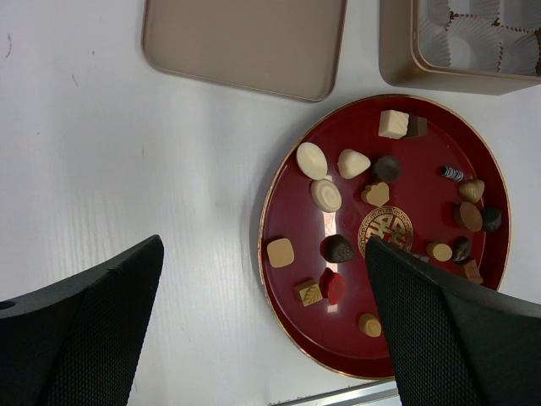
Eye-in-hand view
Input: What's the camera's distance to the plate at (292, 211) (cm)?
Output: About 33.6 cm
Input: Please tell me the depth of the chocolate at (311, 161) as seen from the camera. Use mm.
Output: About 323 mm
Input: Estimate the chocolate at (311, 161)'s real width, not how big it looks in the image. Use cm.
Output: About 2.9 cm
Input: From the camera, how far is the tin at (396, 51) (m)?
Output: About 0.328 m
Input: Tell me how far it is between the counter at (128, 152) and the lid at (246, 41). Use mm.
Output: About 153 mm
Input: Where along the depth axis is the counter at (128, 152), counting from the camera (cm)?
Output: About 29.9 cm
